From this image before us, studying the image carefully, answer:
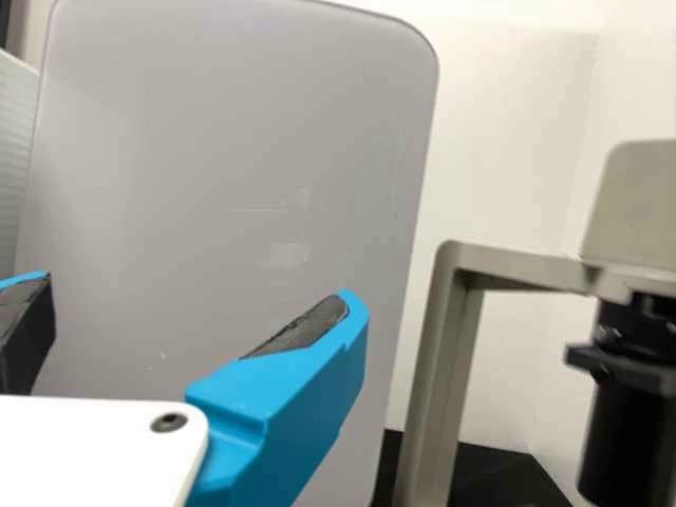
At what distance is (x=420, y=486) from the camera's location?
0.381 metres

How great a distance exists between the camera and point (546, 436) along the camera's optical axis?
70.9 cm

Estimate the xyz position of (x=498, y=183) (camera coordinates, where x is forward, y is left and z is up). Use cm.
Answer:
(74.4, -25.0, 10.8)

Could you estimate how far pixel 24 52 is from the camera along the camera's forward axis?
90.5cm

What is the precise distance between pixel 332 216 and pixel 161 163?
120mm

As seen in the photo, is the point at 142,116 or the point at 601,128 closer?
the point at 142,116

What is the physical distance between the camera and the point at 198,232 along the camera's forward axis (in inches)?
12.72

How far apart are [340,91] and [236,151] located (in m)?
0.080

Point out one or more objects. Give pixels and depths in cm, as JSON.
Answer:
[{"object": "door", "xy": [227, 158], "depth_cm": 32.0}]

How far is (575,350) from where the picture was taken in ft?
0.754

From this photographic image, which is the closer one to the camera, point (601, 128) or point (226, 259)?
point (226, 259)

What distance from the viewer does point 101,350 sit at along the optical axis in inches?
13.03

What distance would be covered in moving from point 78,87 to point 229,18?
0.359 ft

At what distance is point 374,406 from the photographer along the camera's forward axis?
0.339 metres

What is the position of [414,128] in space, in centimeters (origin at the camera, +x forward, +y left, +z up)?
(31.9, -5.1, 8.3)

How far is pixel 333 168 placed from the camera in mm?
320

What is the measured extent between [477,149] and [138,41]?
1.816 ft
